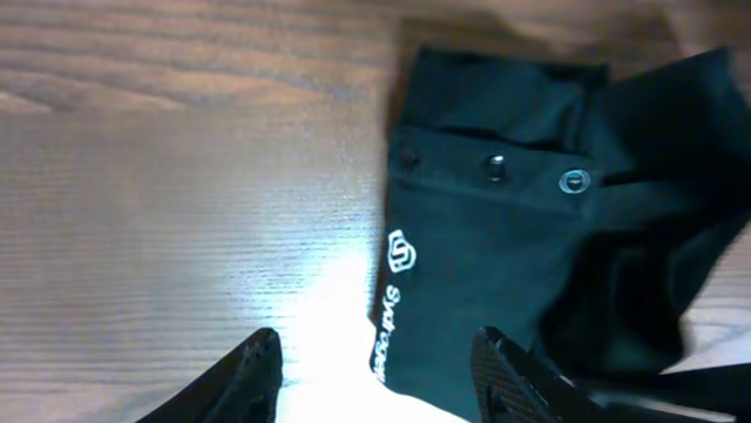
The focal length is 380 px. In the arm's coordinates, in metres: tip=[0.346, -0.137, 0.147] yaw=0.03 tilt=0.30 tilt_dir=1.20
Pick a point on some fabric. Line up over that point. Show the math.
Fabric: at (569, 207)
Where the gripper would land: (347, 221)
Offset right in the image ≈ 0.110 m
Offset up in the image ≈ 0.019 m
Image right, in the arm's axes = (cos(yaw), sin(yaw)) = (cos(0.03), sin(0.03)) = (1.000, 0.030)
Image up, in the arm's axes = (-sin(yaw), cos(yaw)) = (-0.030, 1.000)
Move = offset right × image right + offset up × image up = 0.110 × (1.000, 0.030) + 0.019 × (-0.030, 1.000) = (0.109, 0.022) m
Target = tip + move = (0.346, -0.137) + (0.109, 0.022) = (0.455, -0.115) m
Length of the move = √(0.109² + 0.022²) = 0.111 m
Lined up to begin with (within 0.02 m)? 0.111 ≥ 0.02, so no
